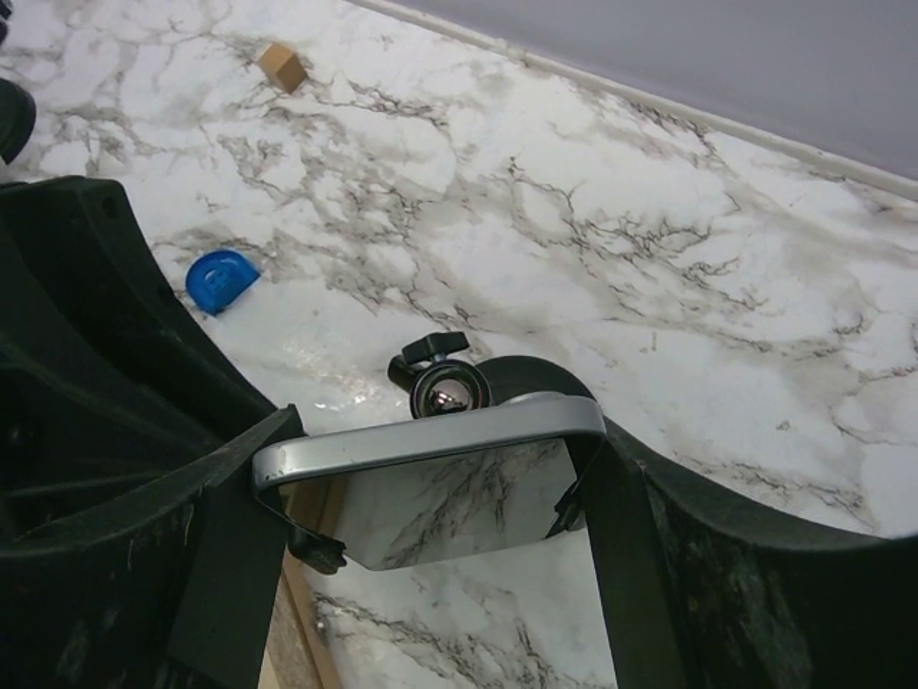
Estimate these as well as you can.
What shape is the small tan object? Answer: Roughly a cube.
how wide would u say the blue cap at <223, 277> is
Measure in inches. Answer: 1.9 inches
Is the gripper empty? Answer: No, it is holding a silver-edged object.
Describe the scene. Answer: A black gripper holds a silver-edged object with a reflective face above a white, marble-patterned surface with dark veins. A small blue object and a small tan block lie on the surface, and a black mount with a knob stands just beyond the gripper. A plain grey area borders the surface at the top right.
